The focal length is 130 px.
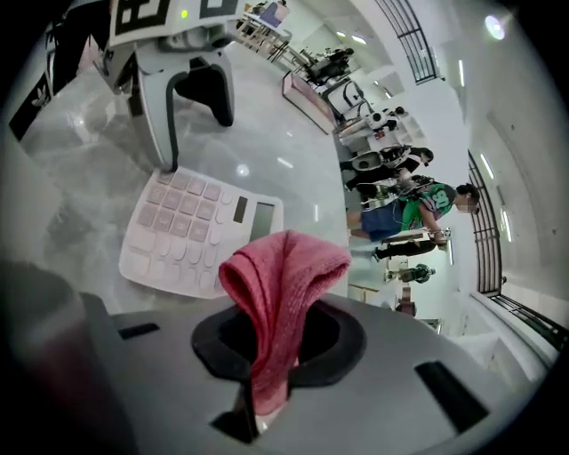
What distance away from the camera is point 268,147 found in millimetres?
229

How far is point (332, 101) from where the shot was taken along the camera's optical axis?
100.89 inches

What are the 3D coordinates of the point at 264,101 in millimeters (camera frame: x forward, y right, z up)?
(249, -46, 281)

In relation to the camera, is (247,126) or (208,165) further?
(247,126)

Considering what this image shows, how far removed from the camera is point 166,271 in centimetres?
9.1

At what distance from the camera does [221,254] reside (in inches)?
4.82

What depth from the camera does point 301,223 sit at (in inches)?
9.77

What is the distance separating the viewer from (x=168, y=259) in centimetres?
9.4

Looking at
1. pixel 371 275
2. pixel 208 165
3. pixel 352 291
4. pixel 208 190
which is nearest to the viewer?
pixel 208 190

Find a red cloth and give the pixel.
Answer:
(279,284)

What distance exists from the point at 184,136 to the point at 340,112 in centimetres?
416.6

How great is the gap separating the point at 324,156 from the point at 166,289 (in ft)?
1.455

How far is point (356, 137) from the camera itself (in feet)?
9.281

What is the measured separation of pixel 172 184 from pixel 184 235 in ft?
0.175

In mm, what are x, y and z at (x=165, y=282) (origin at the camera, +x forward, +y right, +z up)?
(89, -105, -53)

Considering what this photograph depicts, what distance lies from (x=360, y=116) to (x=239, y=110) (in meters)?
4.188

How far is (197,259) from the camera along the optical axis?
4.29 inches
